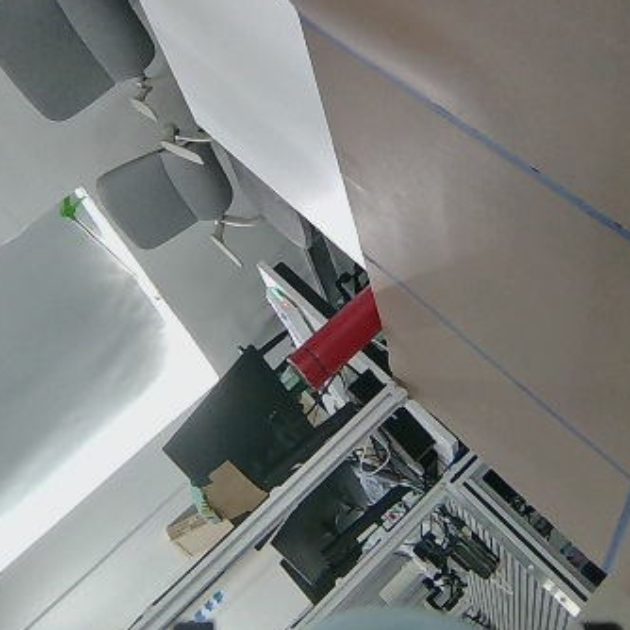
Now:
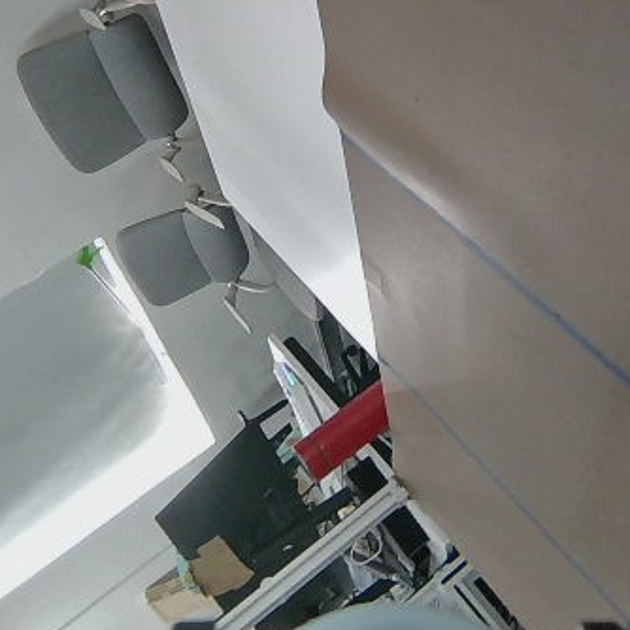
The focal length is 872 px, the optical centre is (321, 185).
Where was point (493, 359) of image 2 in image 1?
[476, 232]
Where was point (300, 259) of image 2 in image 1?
[281, 176]
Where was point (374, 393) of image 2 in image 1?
[364, 296]
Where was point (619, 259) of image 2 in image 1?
[593, 92]
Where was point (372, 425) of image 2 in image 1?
[365, 329]
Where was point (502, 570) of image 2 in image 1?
[507, 453]
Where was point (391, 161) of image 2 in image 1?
[353, 35]
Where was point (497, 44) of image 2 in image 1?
out of view
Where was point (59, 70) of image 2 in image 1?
[17, 17]
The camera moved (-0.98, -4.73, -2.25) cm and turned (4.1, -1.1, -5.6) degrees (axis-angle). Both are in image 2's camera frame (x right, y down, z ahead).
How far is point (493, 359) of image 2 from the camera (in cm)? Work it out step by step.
Same point in image 1: (476, 232)
Lens distortion: small
With the camera's turn undone = (476, 232) rotated by (-4.1, 1.1, 5.6) degrees = (486, 311)
Disparity in y = 311 - 359 = -48 px
Pixels from centre = 311 - 185 = 126 px
Depth = (focal length × move down - pixels from centre × move ahead) / disparity = (872 × (-4.73) - 126 × (-2.25)) / (-48) = (-4124.56 - (-283.5)) / (-48) = -3841.06 / (-48) = 80.0 cm
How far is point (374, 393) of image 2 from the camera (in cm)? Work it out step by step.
Same point in image 1: (364, 296)
Lens distortion: small
With the camera's turn undone = (364, 296) rotated by (-4.1, 1.1, 5.6) degrees = (367, 365)
Disparity in y = 365 - 393 = -28 px
Pixels from centre = 365 - 185 = 180 px
Depth = (focal length × move down - pixels from centre × move ahead) / disparity = (872 × (-4.73) - 180 × (-2.25)) / (-28) = (-4124.56 - (-405)) / (-28) = -3719.56 / (-28) = 132.8 cm
